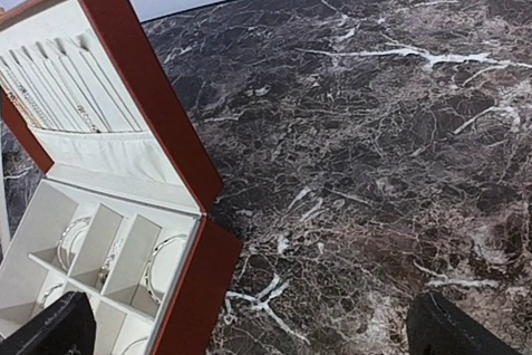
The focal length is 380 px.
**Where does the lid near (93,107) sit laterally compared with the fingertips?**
left by 4.6 inches

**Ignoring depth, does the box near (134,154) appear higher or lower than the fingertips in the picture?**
higher

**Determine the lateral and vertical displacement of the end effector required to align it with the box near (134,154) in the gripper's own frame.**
left by 3.4 inches; down by 1.9 inches

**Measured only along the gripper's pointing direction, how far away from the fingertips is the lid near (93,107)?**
approx. 7.2 inches

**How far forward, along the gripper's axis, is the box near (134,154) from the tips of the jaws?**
approx. 6.8 inches

